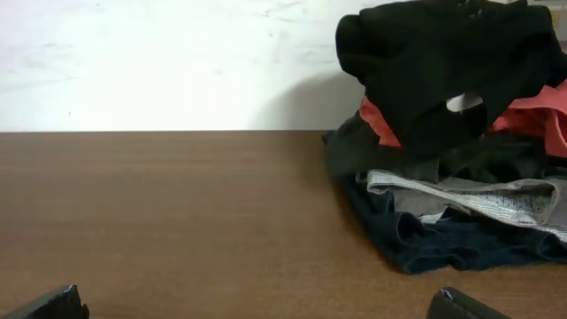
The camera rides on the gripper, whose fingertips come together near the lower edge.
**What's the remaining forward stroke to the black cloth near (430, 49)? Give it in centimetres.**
27.2

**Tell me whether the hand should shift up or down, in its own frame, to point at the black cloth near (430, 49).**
up

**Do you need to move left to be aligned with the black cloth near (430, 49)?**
No.

